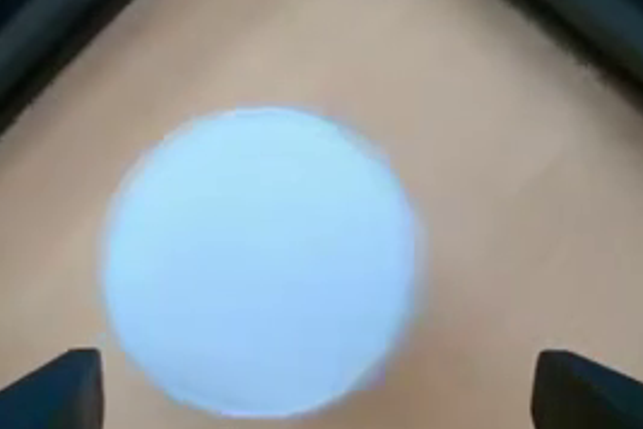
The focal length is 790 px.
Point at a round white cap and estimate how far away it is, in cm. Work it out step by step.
Pixel: (261, 263)
Endpoints: (99, 262), (422, 262)
Span in pixels = 422 - 99 = 323 px
Physical span ≈ 4.6 cm
Depth = focal length * physical span / span in pixels = 790 * 4.6 / 323 = 11.3 cm
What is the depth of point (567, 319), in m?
0.163
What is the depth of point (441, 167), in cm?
17.2
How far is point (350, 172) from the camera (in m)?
0.108
